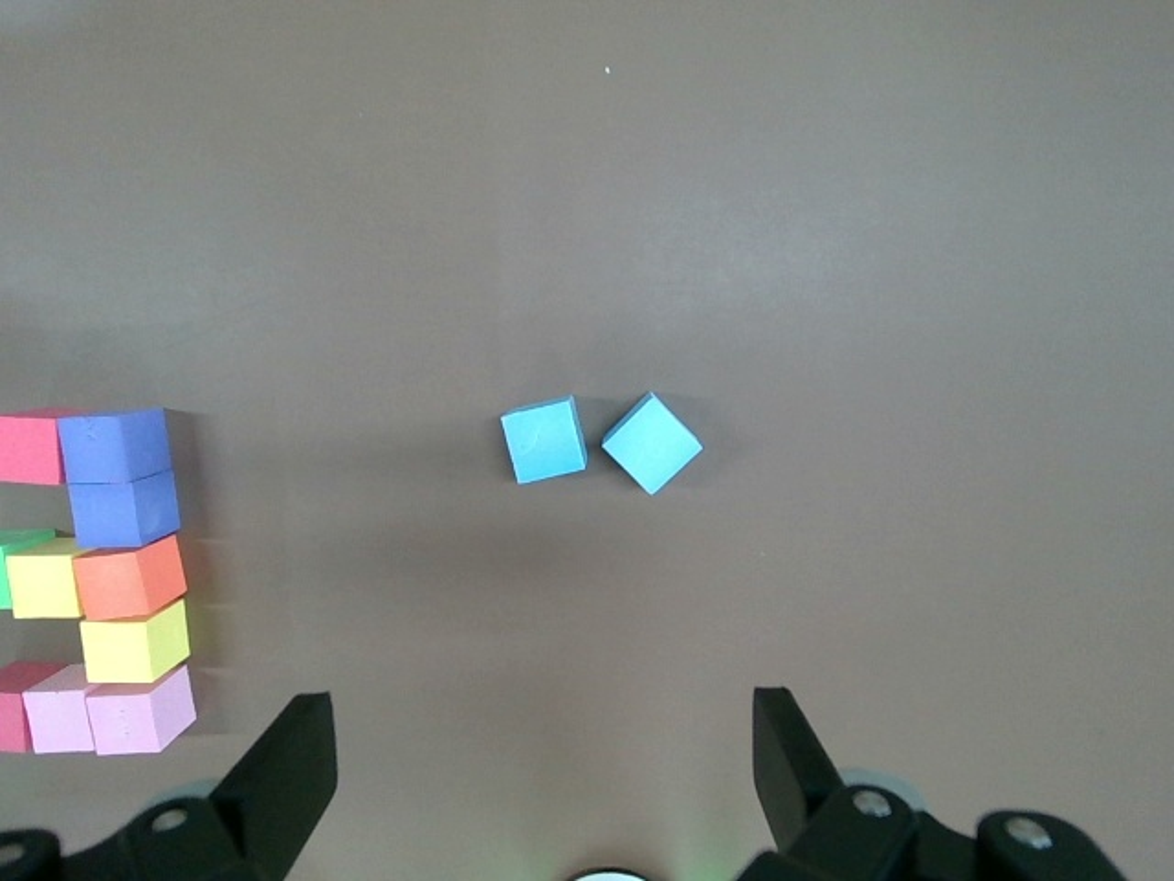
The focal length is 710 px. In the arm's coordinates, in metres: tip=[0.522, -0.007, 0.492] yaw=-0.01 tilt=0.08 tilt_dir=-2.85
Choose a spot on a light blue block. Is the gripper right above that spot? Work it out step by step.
Light blue block: at (650, 441)
Where the gripper would land: (615, 439)
Error right in the image ≈ 0.029 m
Error up in the image ≈ -0.002 m
Image right, in the arm's axes = (cos(yaw), sin(yaw)) = (cos(-0.01), sin(-0.01)) = (1.000, -0.010)
Image up, in the arm's axes = (-sin(yaw), cos(yaw)) = (0.010, 1.000)
Move = error right * image right + error up * image up = 0.029 * (1.000, -0.010) + (-0.002) * (0.010, 1.000) = (0.029, -0.002) m
Goal = tip + move = (0.522, -0.007) + (0.029, -0.002) = (0.551, -0.009) m
Distance to move = sqrt(0.029^2 + (-0.002)^2) = 0.029 m
Lined up (within 0.02 m)? 0.029 >= 0.02, so no
